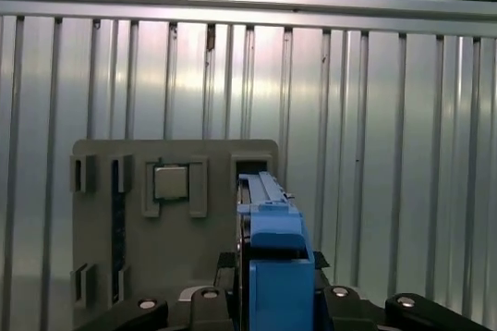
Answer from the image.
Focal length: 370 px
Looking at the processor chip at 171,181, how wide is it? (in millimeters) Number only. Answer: 32
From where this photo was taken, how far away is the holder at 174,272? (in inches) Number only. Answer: 14.5
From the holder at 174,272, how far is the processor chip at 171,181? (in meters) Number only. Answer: 0.093
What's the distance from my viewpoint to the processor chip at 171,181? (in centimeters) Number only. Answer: 36.0
